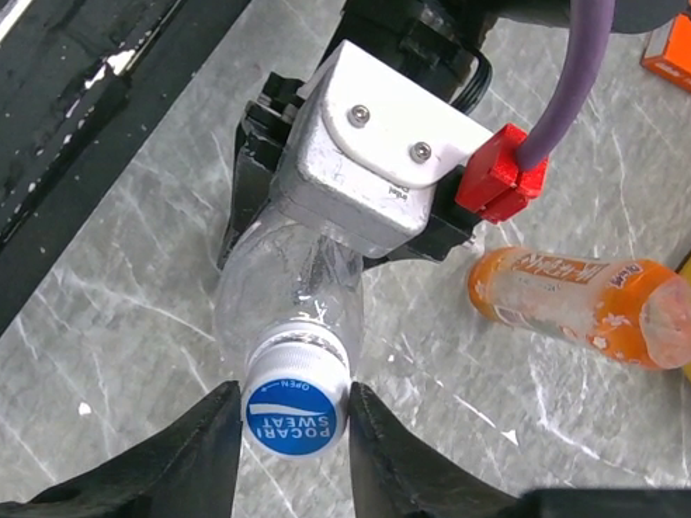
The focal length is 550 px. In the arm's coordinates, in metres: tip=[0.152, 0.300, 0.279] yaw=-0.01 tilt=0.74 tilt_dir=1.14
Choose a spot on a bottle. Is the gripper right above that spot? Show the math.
Bottle: pixel (631, 309)
Spot straight below the gripper: (292, 396)
Offset right in the image ≈ 0.235 m
Offset up in the image ≈ -0.008 m, after correcting for the viewing angle (in raw pixels, the point is above the landing spot)
Image right, in the arm's axes = (cos(yaw), sin(yaw)) = (cos(-0.01), sin(-0.01)) = (1.000, -0.010)
Image up, in the arm's axes = (-sin(yaw), cos(yaw)) = (0.010, 1.000)
Move = offset right * image right + offset up * image up = 0.235 * (1.000, -0.010) + (-0.008) * (0.010, 1.000) = (0.235, -0.010) m
Goal = tip + move = (0.152, 0.300) + (0.235, -0.010) = (0.387, 0.290) m
Length of the move = sqrt(0.235^2 + (-0.010)^2) = 0.235 m
Lined up (within 0.02 m)? 0.235 >= 0.02, so no
